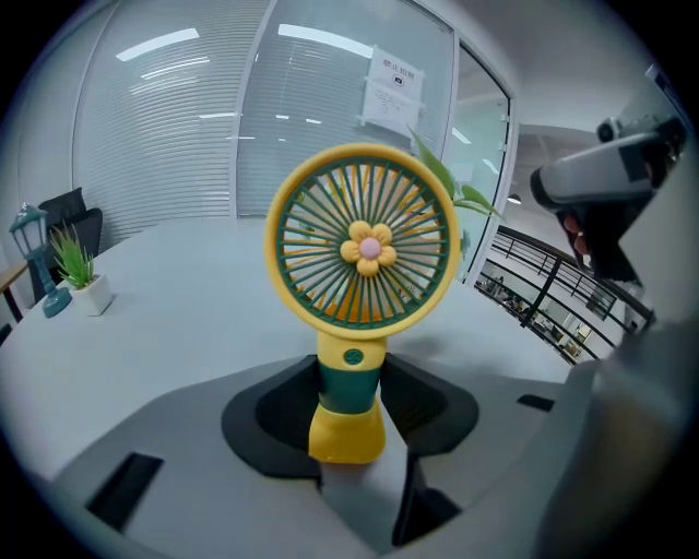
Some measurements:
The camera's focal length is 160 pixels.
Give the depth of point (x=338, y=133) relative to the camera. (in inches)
Looks like 23.6 inches.

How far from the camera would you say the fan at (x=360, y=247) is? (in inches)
Maybe 2.9 inches.

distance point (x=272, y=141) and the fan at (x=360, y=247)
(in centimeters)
That's roughly 78.0 centimeters.

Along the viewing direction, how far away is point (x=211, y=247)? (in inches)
Estimated at 12.5 inches.

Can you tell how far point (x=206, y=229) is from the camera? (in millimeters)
Approximately 430 millimeters.

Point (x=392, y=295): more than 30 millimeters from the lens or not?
yes

